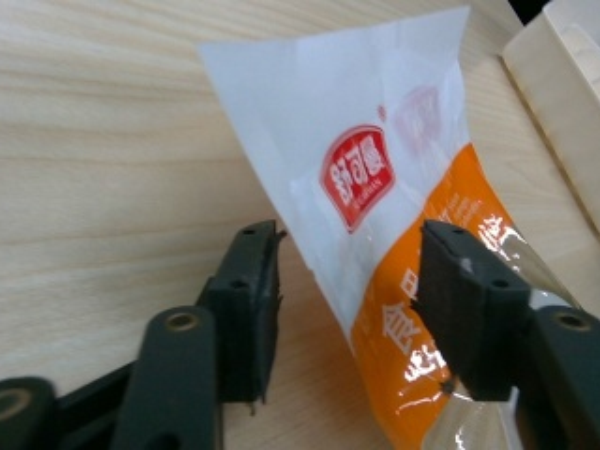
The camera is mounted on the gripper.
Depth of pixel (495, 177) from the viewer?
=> roughly 10 inches
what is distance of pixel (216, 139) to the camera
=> roughly 5 inches
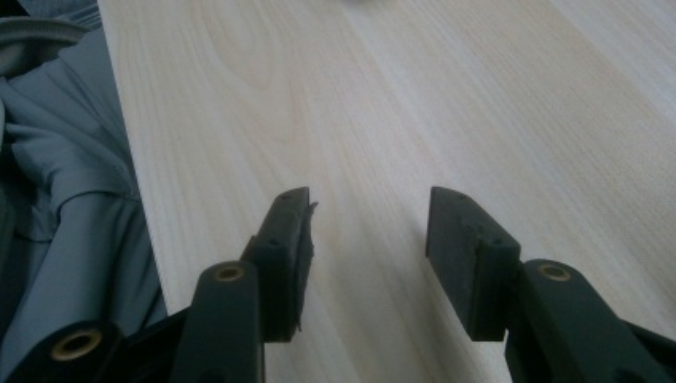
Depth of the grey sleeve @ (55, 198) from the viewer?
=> roughly 7 inches
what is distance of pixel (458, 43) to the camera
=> roughly 6 inches
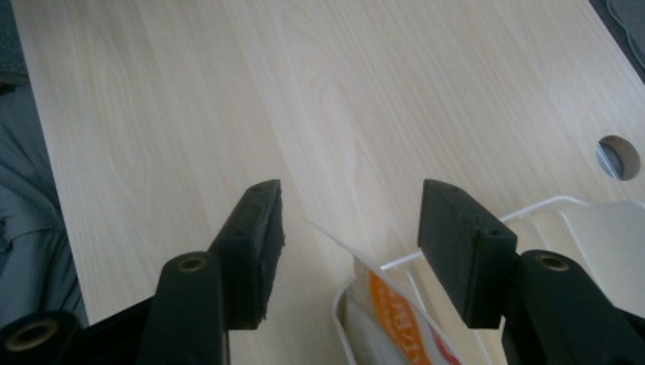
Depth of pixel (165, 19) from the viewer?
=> roughly 13 inches
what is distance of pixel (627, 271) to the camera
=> roughly 9 inches
